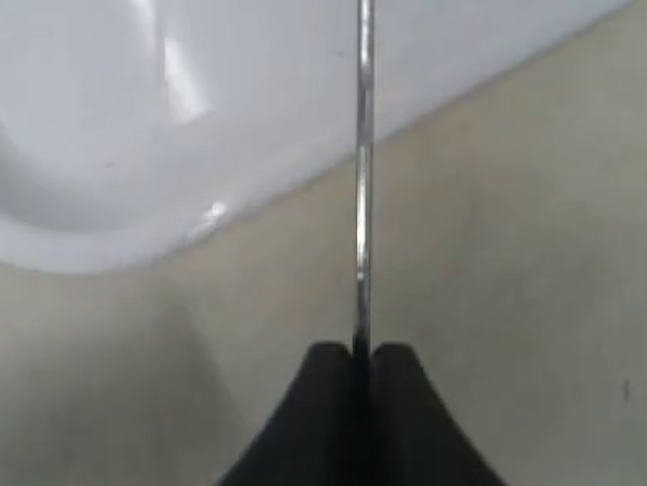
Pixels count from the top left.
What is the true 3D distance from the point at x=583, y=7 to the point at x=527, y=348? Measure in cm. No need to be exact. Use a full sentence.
As the crow flies, the point at x=583, y=7 to the point at x=527, y=348 is 9 centimetres.
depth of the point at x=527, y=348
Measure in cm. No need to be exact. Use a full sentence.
Looking through the camera, the point at x=527, y=348 is about 19 centimetres away.
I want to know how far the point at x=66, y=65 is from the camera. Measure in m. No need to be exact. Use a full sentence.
The estimated depth of the point at x=66, y=65 from the camera is 0.14 metres.
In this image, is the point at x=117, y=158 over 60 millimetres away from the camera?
yes
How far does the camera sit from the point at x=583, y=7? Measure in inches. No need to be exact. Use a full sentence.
The distance from the camera to the point at x=583, y=7 is 8 inches.
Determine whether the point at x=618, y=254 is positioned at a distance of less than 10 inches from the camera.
yes
